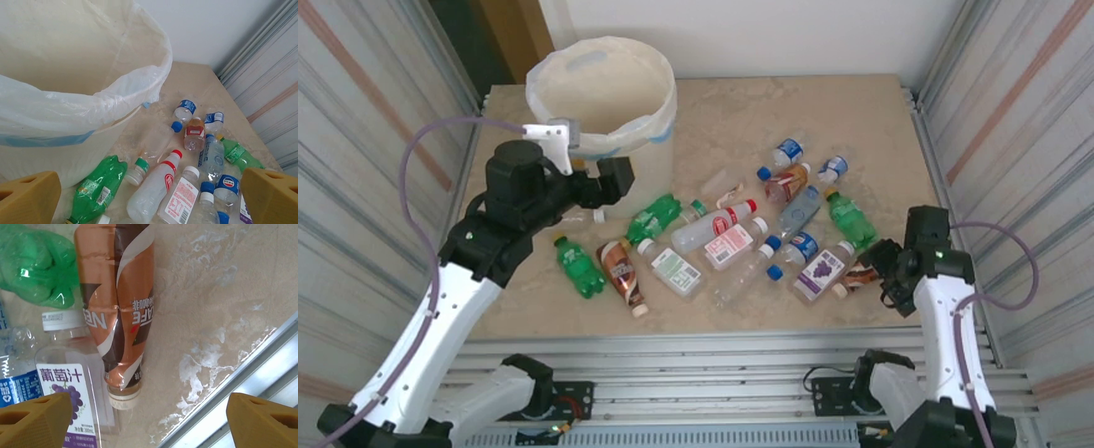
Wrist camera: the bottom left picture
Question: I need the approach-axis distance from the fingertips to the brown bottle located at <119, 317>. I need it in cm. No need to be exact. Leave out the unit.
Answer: 5

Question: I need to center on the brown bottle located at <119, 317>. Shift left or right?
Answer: left

